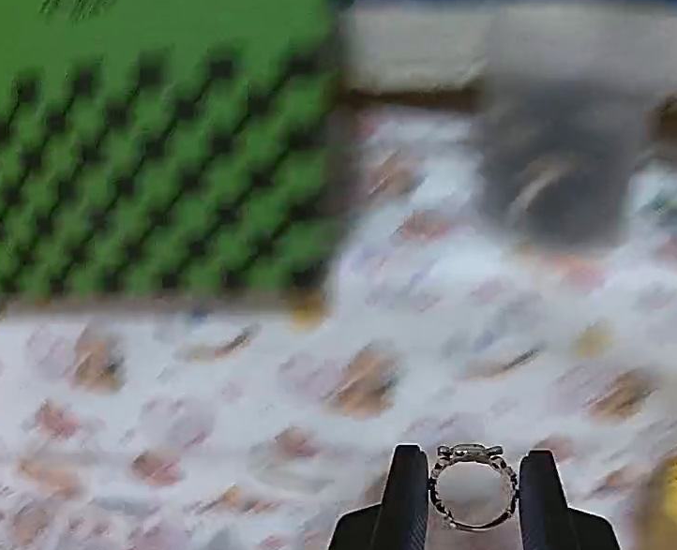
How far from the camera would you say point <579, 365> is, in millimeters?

256mm.

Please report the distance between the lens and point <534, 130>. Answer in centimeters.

23.6cm.

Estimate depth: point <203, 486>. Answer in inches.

11.6in.

